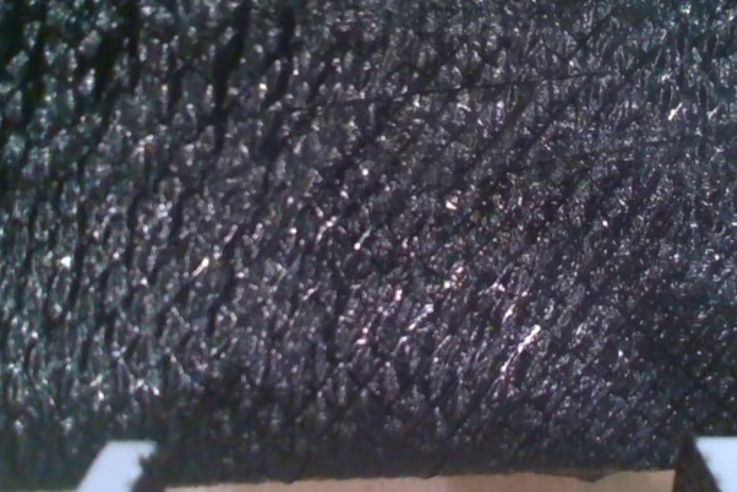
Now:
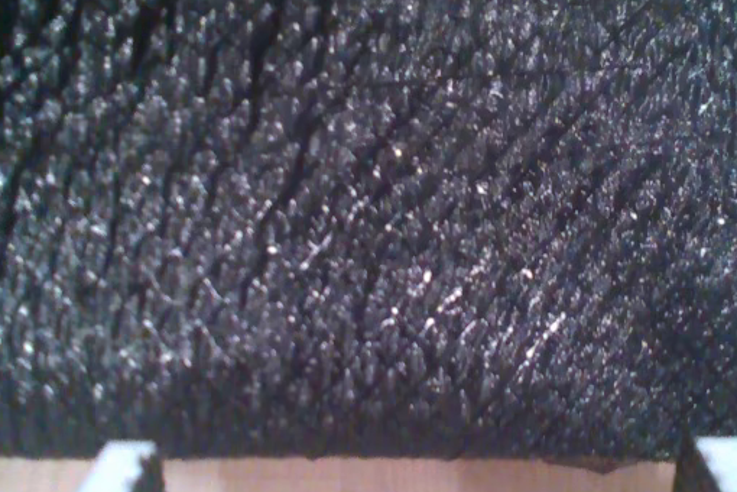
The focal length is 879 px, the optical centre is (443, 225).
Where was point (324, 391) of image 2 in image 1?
[296, 414]
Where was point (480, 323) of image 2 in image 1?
[453, 339]
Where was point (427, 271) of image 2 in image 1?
[397, 289]
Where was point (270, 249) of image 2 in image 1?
[238, 274]
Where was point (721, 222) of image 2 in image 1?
[695, 226]
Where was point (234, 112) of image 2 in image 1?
[199, 137]
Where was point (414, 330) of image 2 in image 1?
[385, 349]
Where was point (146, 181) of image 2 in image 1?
[112, 211]
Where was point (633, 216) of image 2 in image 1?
[605, 224]
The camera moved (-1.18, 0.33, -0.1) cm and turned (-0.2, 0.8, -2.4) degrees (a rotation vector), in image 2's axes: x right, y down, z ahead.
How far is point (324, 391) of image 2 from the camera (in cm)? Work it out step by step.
Match in image 1: (296, 414)
Lens distortion: small
With the camera's turn undone = (296, 414) rotated by (0.2, -0.8, 2.4) degrees = (276, 405)
Parallax in x = 276 - 324 = -48 px
Pixels from centre = 276 - 443 = -167 px
Depth = (focal length * move right - pixels from centre * move ahead) / parallax = (879 * (-1.18) - (-167) * (-0.1)) / (-48) = (-1037.22 - 16.7) / (-48) = -1053.92 / (-48) = 22.0 cm
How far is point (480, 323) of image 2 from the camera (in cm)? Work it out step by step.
Match in image 1: (453, 339)
Lens distortion: small
With the camera's turn undone = (453, 339) rotated by (0.2, -0.8, 2.4) degrees = (436, 336)
Parallax in x = 436 - 480 = -44 px
Pixels from centre = 436 - 443 = -7 px
Depth = (focal length * move right - pixels from centre * move ahead) / parallax = (879 * (-1.18) - (-7) * (-0.1)) / (-44) = (-1037.22 - 0.7) / (-44) = -1037.92 / (-44) = 23.6 cm
